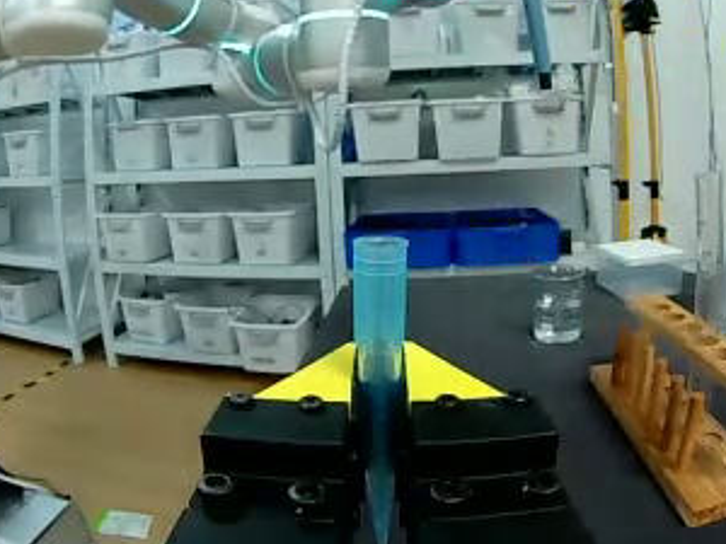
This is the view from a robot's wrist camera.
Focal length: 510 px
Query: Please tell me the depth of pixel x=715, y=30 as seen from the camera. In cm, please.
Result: 211.3
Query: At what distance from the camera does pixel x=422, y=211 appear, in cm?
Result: 252.8
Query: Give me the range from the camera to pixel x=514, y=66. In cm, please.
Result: 186.1
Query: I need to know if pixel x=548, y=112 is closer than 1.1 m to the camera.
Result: Nope.
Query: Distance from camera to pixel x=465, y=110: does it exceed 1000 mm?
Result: Yep.
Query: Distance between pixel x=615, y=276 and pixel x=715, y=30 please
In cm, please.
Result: 247.8
